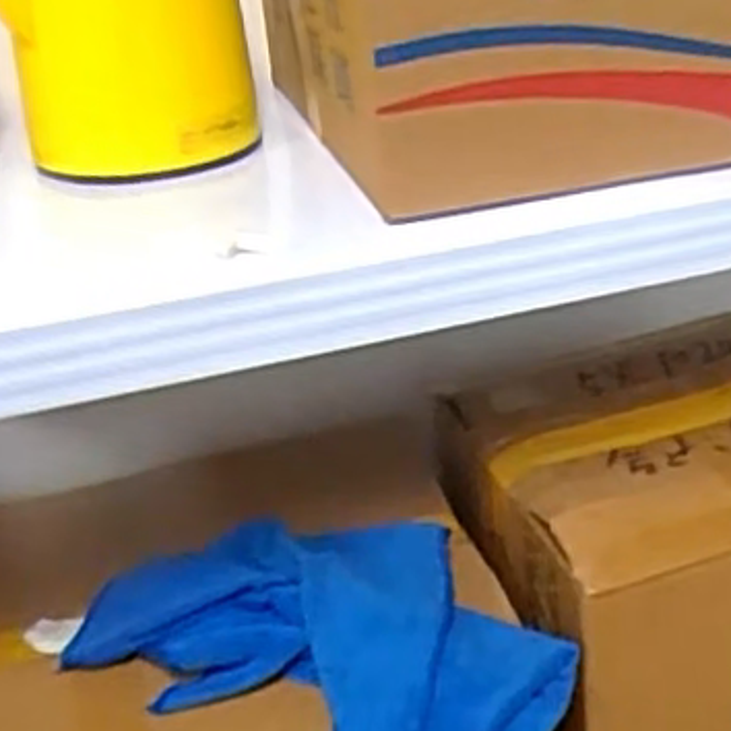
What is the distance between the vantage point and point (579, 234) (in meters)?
0.689

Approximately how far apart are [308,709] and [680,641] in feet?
0.859

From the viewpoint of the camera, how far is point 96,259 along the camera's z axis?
34.41 inches

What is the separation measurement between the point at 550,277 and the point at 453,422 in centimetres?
37.4

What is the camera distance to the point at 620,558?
820 mm

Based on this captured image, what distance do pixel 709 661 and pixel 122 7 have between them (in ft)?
2.115

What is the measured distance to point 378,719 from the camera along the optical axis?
31.97 inches

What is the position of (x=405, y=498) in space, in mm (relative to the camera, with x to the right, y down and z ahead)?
(37, 114, 1075)

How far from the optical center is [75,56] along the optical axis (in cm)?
94.7

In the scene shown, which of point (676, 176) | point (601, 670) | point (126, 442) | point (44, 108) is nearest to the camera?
point (676, 176)

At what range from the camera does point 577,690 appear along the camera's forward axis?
0.842 metres

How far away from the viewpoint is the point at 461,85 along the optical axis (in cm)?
68.0

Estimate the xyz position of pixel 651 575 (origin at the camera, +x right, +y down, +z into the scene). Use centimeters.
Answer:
(19.2, 14.0, 81.3)

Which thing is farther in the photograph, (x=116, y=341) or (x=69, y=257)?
(x=69, y=257)

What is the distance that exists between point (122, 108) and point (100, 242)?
0.143m

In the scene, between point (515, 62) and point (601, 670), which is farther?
point (601, 670)

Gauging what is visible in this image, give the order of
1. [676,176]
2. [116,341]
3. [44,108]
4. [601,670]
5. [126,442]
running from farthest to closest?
1. [126,442]
2. [44,108]
3. [601,670]
4. [676,176]
5. [116,341]

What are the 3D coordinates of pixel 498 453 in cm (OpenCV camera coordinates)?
(10.5, 6.8, 95.6)

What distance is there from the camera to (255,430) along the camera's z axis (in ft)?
3.802

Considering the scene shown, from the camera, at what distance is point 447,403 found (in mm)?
1064

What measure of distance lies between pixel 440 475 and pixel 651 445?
0.626ft

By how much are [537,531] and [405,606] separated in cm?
10.5

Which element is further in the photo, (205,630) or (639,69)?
(205,630)
